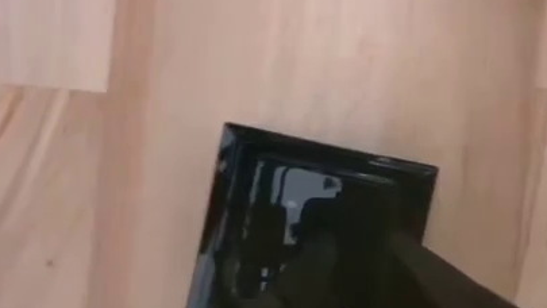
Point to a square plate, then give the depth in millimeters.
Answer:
[274, 227], 129 millimeters

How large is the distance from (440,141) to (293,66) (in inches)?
2.07

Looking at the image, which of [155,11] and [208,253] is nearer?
[208,253]

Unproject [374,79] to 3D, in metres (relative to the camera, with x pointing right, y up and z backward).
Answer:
(0.032, 0.024, -0.137)

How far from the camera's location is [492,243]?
12.7 centimetres

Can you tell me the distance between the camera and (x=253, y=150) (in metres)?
0.13

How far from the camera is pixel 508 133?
0.420ft

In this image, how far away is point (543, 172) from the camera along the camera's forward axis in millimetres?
125

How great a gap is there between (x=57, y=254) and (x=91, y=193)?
2.5cm

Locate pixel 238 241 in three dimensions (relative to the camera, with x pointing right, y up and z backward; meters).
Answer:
(-0.010, -0.026, -0.131)

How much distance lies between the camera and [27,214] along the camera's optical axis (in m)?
0.16

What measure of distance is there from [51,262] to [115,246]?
25mm

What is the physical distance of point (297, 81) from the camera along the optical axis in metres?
0.14

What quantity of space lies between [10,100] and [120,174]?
0.163ft

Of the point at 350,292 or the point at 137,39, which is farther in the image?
the point at 137,39

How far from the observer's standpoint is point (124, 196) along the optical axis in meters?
0.15

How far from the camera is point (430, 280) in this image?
0.239 feet

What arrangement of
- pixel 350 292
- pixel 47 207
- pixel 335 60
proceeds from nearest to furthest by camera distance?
1. pixel 350 292
2. pixel 335 60
3. pixel 47 207
